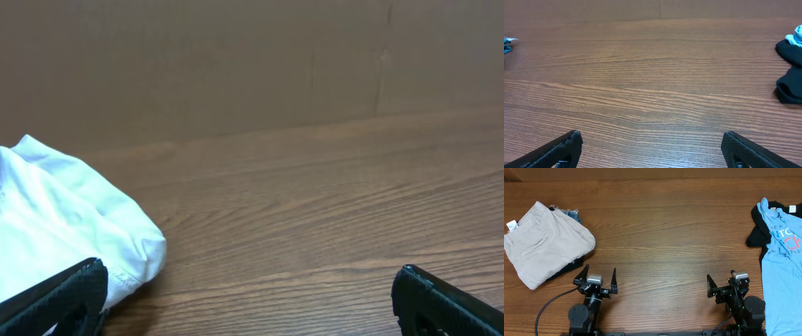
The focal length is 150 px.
I need to move sideways to line up with the black cloth at <795, 81>, and the move is 25.2 centimetres right.
The forward distance from the fingertips along the tool axis to the black cloth at <795, 81> is 17.2 centimetres.
